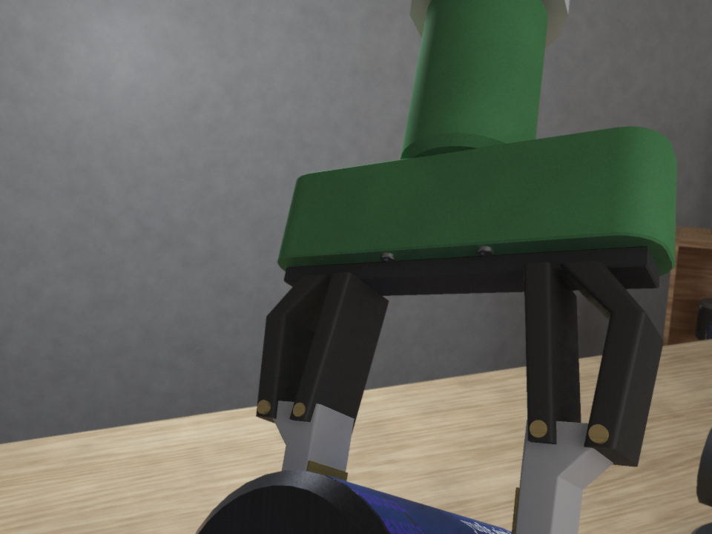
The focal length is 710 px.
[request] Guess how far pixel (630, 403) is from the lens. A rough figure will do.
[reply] 18 cm
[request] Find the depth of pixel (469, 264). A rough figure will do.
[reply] 22 cm
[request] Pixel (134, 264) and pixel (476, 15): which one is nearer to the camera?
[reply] Pixel (476, 15)
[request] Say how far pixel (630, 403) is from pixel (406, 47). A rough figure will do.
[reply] 262 cm
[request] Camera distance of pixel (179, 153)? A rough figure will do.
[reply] 247 cm
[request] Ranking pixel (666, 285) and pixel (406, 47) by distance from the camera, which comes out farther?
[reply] Pixel (666, 285)
